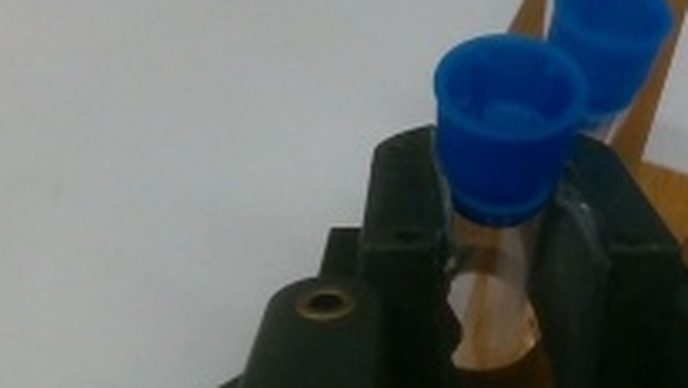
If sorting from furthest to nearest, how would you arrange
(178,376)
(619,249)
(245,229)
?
(245,229), (178,376), (619,249)

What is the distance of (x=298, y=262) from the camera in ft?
0.73

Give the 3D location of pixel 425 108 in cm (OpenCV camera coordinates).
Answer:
(3.0, -3.0, 25.7)

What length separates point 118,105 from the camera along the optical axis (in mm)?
268

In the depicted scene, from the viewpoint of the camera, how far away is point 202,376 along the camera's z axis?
202 mm

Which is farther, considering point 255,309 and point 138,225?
point 138,225

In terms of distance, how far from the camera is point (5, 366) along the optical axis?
209mm

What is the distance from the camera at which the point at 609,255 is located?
0.240ft

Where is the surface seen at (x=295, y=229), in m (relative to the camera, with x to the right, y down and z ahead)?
(-0.014, 0.011, 0.229)

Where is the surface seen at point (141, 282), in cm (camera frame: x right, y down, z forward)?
(-5.9, 2.6, 22.2)

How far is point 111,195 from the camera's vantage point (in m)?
0.24

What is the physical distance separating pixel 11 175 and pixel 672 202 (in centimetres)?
21.0

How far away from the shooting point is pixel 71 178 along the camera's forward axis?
24.8 centimetres

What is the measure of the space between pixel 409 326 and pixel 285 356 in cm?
1.8

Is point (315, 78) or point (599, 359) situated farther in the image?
point (315, 78)

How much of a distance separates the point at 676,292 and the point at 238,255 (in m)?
0.17

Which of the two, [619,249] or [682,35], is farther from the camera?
[682,35]

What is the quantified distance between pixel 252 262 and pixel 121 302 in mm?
38

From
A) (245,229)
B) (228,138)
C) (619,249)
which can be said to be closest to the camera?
(619,249)

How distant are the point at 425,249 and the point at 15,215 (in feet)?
0.65

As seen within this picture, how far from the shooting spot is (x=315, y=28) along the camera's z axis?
0.29 m

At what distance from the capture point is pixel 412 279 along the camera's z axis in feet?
0.25
